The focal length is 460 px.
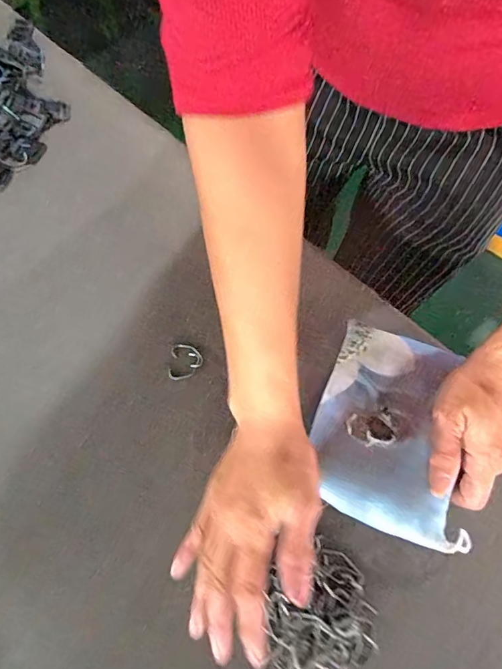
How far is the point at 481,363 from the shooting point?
343 millimetres

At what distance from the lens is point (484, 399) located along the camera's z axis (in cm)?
32.8

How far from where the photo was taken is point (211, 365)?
0.412 metres

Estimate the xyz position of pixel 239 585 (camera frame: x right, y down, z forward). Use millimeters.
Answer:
(-7, 158, 279)

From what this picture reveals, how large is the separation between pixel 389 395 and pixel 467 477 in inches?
3.17

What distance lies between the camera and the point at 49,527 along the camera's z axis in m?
0.340

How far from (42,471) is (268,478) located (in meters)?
0.195

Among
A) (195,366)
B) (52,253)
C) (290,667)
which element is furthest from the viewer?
(52,253)

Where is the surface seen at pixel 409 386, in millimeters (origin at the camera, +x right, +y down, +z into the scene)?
(130, 44, 381)

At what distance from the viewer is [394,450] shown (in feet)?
1.137

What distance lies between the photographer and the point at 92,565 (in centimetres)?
33.5

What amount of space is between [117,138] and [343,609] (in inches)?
20.82

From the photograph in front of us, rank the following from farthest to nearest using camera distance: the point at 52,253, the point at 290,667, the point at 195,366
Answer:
the point at 52,253, the point at 195,366, the point at 290,667

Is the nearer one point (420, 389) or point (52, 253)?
point (420, 389)

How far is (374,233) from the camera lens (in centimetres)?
56.6

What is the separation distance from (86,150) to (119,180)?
6.5 cm

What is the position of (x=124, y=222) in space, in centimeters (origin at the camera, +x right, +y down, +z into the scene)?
(-13.6, -11.9, 48.5)

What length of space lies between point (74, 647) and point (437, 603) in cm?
27.2

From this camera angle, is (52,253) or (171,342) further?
(52,253)

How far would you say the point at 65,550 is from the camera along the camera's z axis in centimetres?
33.6

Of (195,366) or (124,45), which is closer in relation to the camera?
(195,366)

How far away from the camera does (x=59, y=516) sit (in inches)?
13.56

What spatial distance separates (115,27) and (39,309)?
57.04 inches
